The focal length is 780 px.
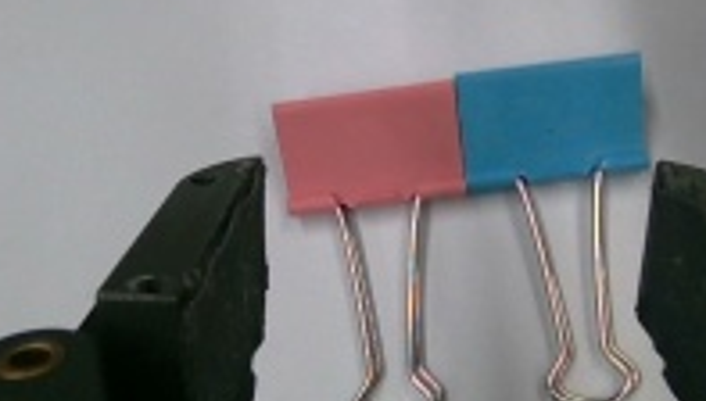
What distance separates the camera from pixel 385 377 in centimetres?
17.0

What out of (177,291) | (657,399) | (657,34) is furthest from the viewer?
(657,34)

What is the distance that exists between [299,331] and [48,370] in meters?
0.113

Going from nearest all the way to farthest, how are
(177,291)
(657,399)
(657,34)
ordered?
(177,291)
(657,399)
(657,34)

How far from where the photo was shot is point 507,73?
16.8cm

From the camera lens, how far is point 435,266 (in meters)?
0.177

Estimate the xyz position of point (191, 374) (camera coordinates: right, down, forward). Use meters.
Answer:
(-0.014, 0.015, 0.071)

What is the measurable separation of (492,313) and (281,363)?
48 mm

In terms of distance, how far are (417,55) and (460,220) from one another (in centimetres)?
4.4

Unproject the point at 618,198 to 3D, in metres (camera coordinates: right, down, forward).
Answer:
(0.061, -0.001, 0.177)

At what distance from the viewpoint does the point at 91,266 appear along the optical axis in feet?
0.613

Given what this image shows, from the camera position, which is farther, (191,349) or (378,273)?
(378,273)

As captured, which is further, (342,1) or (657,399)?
(342,1)

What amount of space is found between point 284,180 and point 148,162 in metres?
0.035

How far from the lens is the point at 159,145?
19.4cm

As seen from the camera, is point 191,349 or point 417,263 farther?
point 417,263

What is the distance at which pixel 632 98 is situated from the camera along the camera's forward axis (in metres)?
0.168

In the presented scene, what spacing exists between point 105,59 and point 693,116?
148 mm

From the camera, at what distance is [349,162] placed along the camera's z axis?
174 millimetres

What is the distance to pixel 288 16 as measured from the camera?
0.202 metres

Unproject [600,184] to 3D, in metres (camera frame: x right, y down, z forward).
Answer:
(0.056, -0.004, 0.174)

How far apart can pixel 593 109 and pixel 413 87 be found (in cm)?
4.0

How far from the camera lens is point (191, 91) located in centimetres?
19.8
